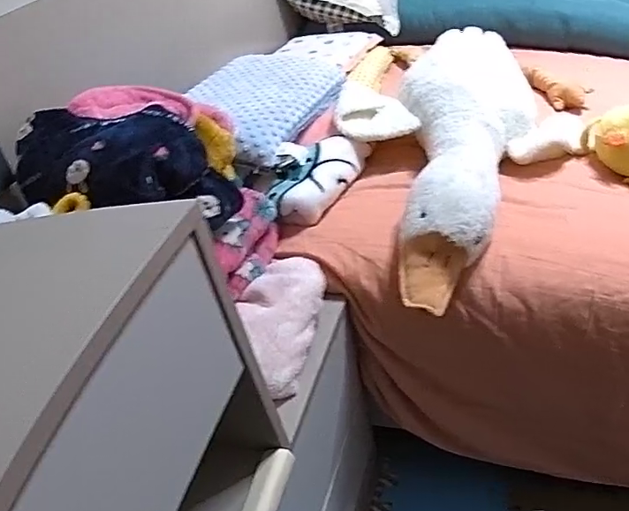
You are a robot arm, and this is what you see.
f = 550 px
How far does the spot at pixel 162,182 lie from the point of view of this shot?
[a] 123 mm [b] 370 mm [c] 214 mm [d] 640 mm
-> [d] 640 mm
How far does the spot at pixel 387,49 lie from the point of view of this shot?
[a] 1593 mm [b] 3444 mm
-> [a] 1593 mm
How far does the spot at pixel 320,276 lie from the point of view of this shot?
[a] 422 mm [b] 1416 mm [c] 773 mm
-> [c] 773 mm
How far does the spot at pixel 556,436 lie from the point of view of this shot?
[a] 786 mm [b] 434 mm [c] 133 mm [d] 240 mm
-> [a] 786 mm
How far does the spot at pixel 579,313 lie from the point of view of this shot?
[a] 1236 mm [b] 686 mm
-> [b] 686 mm
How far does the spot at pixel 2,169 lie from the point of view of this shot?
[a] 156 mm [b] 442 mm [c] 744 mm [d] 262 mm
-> [c] 744 mm
